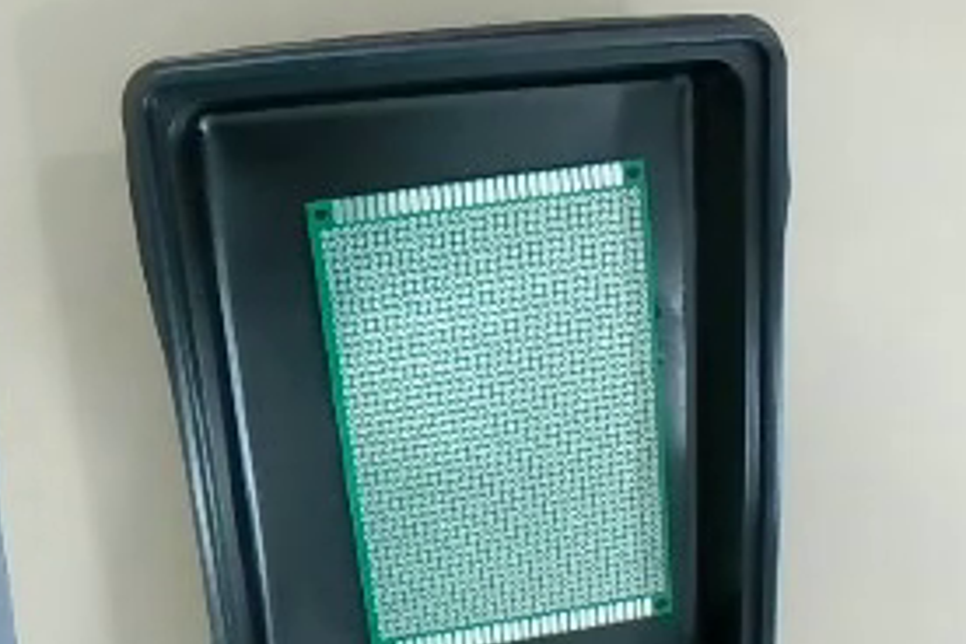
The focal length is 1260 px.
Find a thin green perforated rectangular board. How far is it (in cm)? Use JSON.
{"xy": [491, 302], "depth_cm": 29.1}
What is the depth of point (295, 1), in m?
0.27
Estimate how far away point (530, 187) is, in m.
0.28
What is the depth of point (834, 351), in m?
0.31
